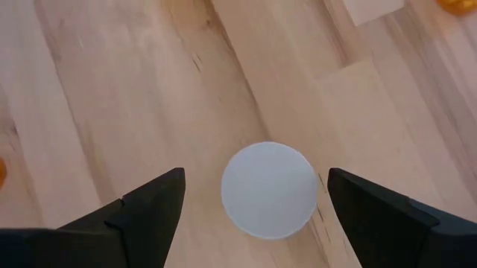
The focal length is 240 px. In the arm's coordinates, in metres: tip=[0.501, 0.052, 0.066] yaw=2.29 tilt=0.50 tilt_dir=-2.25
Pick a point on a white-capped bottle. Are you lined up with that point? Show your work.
White-capped bottle: at (270, 189)
Where the gripper would land: (259, 176)
Error right in the image ≈ 0.005 m
Error up in the image ≈ -0.007 m
Image right, in the arm's axes = (cos(yaw), sin(yaw)) = (cos(2.29), sin(2.29)) = (-0.659, 0.752)
Image up, in the arm's axes = (-sin(yaw), cos(yaw)) = (-0.752, -0.659)
Move = error right × image right + error up × image up = 0.005 × (-0.659, 0.752) + (-0.007) × (-0.752, -0.659) = (0.002, 0.008) m
Goal = tip + move = (0.501, 0.052) + (0.002, 0.008) = (0.503, 0.060) m
Length of the move = √(0.002² + 0.008²) = 0.008 m
Lined up (within 0.02 m)? 0.008 < 0.02, so yes
